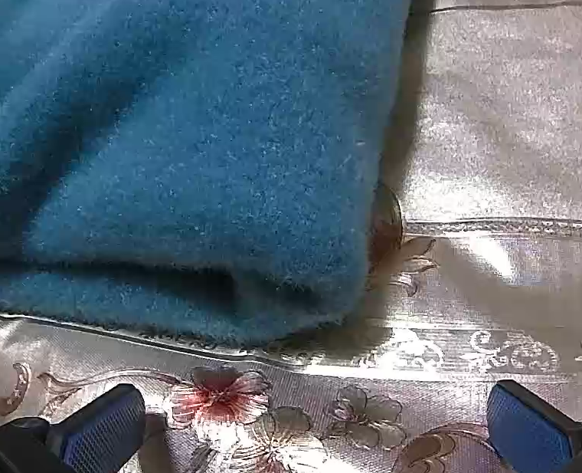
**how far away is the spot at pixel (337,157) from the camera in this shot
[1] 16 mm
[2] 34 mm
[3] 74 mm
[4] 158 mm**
4

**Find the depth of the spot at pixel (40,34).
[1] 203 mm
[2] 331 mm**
1

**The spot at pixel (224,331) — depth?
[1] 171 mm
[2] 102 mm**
1

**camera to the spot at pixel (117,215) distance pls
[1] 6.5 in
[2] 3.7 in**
1

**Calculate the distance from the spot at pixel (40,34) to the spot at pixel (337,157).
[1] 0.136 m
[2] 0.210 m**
1

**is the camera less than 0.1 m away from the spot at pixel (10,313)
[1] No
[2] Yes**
1

